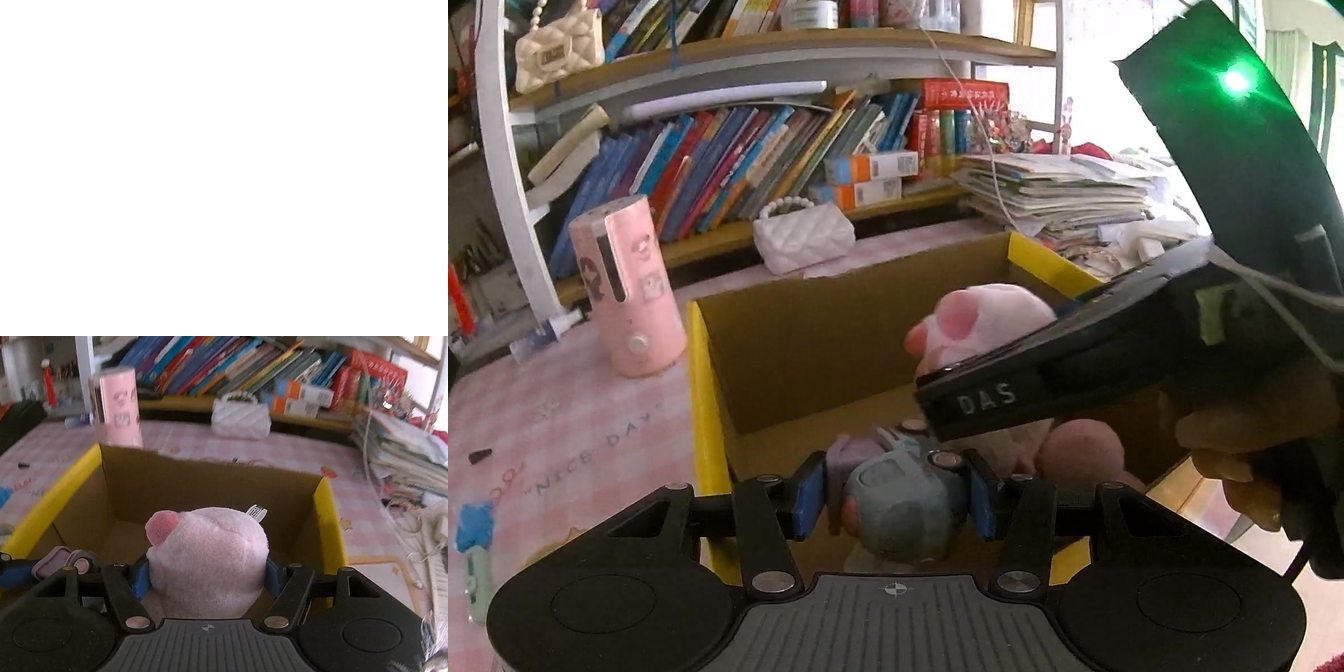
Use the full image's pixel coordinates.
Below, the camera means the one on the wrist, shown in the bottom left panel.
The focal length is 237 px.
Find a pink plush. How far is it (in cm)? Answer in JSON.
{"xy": [205, 559], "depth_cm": 9.9}
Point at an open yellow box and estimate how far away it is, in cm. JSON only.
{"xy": [328, 528], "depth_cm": 16.7}
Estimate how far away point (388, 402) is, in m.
0.447
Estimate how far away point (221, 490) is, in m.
0.229
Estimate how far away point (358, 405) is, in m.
0.553
